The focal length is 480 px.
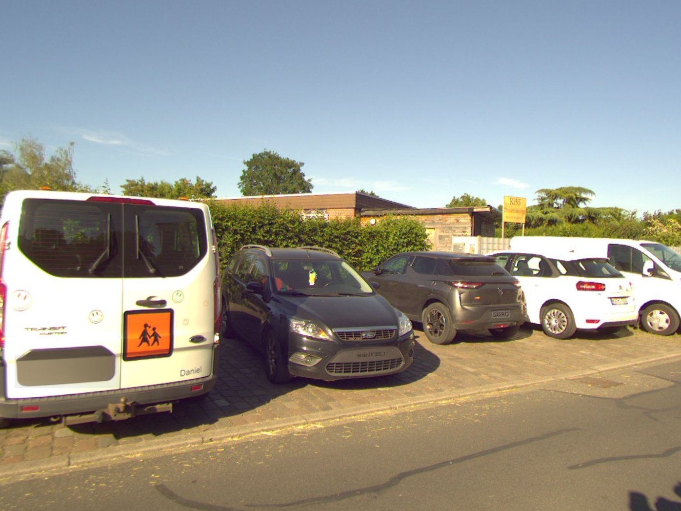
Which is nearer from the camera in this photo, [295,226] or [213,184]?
[295,226]

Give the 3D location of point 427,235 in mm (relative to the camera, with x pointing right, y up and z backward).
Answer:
(3258, 713, -18325)

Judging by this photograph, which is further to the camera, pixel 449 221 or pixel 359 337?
pixel 449 221

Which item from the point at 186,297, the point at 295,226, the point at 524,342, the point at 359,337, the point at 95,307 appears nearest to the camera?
the point at 95,307

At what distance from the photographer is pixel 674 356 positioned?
833cm

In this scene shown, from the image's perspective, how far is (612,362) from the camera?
7.67 metres

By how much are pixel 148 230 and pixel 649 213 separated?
101ft

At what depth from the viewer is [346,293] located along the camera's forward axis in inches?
255

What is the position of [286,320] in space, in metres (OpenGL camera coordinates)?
(-0.62, -0.70, -5.37)

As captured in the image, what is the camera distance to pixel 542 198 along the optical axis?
33237 mm

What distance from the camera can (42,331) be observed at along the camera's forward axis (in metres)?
3.45

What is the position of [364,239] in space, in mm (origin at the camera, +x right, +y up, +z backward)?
(671, 434, -14067)

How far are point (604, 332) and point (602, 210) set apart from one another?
23.7 meters

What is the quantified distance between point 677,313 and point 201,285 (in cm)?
969

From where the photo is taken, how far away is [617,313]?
914 cm

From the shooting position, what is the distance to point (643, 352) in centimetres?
829

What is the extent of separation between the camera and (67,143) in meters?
58.4

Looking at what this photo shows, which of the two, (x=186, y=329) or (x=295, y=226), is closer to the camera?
(x=186, y=329)

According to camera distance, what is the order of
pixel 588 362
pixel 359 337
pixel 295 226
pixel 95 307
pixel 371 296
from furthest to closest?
pixel 295 226 > pixel 588 362 > pixel 371 296 > pixel 359 337 > pixel 95 307

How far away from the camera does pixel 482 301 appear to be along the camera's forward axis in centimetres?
815

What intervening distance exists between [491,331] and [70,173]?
61.7 m

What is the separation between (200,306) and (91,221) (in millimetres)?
1091

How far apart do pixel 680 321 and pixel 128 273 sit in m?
10.7
